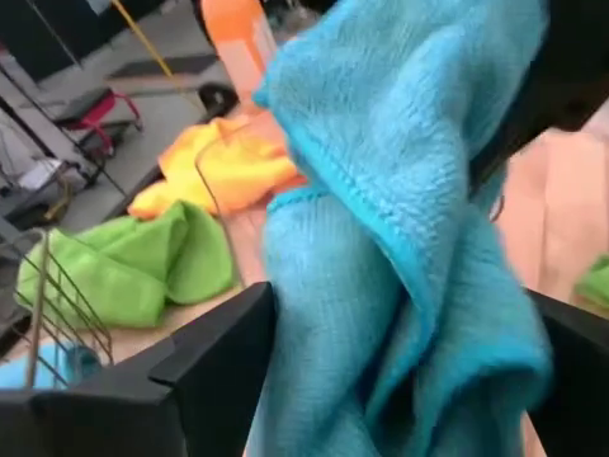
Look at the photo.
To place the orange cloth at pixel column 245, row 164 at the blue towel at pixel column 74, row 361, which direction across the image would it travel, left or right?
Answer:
Left.
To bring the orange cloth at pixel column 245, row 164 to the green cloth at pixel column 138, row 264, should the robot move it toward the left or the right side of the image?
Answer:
Left.
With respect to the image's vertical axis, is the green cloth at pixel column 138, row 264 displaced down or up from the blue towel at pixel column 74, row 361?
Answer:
Up.
